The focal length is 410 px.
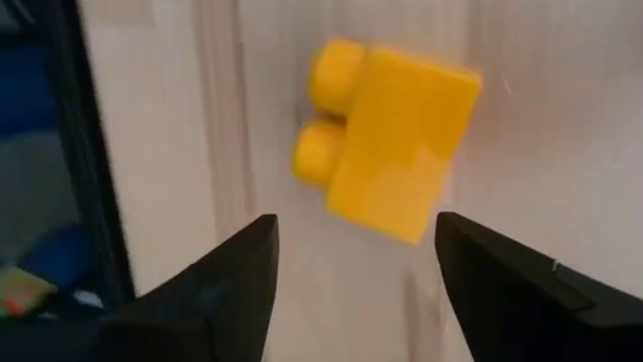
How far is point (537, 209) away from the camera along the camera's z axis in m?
0.164

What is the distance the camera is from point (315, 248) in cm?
20.6

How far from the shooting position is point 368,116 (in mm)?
142

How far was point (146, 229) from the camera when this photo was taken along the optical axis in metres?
0.239

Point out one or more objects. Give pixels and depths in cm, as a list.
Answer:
- brick (393, 141): 14.3 cm

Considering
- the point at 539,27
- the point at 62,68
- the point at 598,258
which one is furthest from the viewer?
the point at 62,68

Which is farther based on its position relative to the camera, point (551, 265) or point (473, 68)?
point (473, 68)

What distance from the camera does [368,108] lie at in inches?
5.55

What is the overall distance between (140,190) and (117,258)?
57 millimetres

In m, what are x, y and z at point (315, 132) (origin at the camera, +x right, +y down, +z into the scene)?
(-0.003, -0.019, 0.156)

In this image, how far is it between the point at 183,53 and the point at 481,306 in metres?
0.168

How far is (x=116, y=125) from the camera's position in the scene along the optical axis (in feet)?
0.717

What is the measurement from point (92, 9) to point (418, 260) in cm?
19.9

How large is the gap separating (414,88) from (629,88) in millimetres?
76

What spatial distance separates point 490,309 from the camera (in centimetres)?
8.1

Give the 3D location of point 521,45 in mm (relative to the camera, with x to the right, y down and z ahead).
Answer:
(72, -49, 146)

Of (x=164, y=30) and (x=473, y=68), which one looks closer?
(x=473, y=68)

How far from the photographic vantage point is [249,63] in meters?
0.181
